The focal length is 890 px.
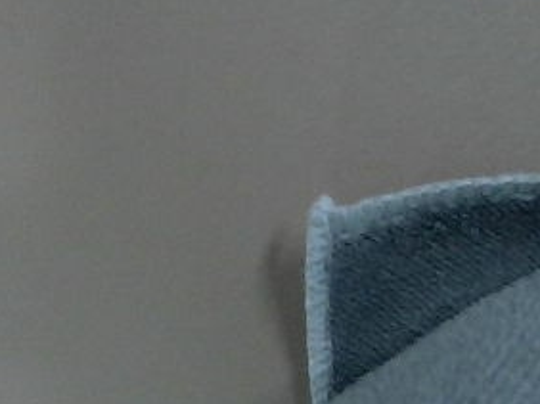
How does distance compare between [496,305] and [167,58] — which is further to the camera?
[167,58]

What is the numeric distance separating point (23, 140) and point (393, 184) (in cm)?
8.1

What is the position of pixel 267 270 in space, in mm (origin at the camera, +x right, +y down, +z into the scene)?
(-1, 15, 193)

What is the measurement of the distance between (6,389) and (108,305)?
3.0cm

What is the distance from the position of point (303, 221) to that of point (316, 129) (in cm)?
2.0

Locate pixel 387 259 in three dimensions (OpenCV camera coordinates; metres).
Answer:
(0.025, 0.012, 0.188)

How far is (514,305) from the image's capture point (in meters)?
0.166

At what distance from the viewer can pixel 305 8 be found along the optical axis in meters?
0.190

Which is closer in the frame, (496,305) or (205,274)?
(496,305)

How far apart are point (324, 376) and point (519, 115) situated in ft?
0.228

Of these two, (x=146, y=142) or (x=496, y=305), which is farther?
(x=146, y=142)

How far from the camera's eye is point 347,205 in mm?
190

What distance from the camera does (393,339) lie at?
0.188 metres

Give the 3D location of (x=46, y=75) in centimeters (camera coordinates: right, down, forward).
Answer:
(-4.9, -2.8, 19.5)

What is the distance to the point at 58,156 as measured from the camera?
0.643 ft

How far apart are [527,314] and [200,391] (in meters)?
0.074

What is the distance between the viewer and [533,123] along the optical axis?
18.6cm

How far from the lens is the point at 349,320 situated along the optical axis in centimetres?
19.0

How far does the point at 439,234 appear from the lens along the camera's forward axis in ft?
0.609

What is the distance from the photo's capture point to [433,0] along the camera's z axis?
7.37 inches
